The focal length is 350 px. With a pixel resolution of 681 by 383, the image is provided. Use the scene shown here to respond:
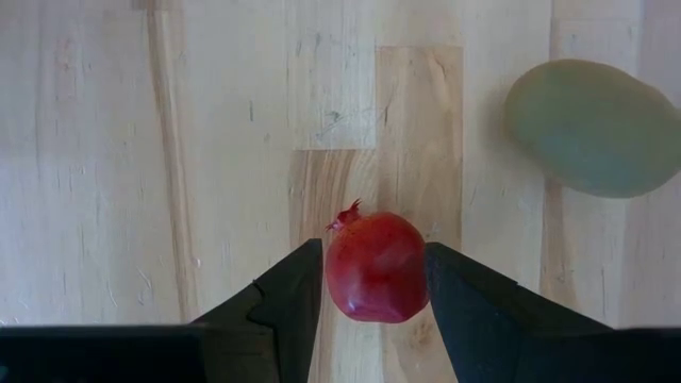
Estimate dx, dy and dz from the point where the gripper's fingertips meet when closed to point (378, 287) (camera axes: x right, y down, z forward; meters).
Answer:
(0.003, 0.016, 0.020)

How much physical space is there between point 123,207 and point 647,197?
10.38 inches

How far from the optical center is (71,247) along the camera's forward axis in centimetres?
16.1

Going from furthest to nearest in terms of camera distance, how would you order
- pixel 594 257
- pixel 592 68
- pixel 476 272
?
pixel 594 257 > pixel 592 68 > pixel 476 272

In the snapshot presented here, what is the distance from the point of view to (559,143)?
135 millimetres

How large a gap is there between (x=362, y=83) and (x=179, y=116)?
0.282 ft

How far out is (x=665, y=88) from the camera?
0.566 feet

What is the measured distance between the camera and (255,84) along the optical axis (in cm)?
15.8

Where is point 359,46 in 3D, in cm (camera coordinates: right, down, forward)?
(0.7, -6.9, 16.0)

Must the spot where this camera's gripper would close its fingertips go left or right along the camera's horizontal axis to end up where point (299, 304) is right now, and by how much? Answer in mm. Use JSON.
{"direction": "left", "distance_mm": 20}

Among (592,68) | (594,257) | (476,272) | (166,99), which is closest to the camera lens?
(476,272)

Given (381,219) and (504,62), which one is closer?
(381,219)

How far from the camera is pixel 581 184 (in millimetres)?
141

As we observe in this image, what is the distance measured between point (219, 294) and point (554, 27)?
209 mm

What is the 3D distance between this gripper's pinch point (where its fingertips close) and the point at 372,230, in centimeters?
2.9

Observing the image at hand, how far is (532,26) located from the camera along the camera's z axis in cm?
16.4

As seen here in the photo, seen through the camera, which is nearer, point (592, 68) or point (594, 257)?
point (592, 68)

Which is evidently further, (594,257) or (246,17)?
(594,257)

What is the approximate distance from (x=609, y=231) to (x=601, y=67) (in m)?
0.091

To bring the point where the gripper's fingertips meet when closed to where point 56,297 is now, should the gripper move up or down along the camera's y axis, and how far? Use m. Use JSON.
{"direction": "down", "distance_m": 0.030}

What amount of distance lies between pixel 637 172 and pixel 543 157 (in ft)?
0.107

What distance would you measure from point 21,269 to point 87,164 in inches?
2.35

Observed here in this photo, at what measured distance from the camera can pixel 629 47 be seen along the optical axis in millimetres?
169

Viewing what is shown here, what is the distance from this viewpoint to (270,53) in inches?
6.19

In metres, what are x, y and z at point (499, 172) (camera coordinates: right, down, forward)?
(0.078, -0.011, 0.172)

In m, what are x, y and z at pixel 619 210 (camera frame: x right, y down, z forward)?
(0.145, 0.008, 0.179)

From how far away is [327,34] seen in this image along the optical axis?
158mm
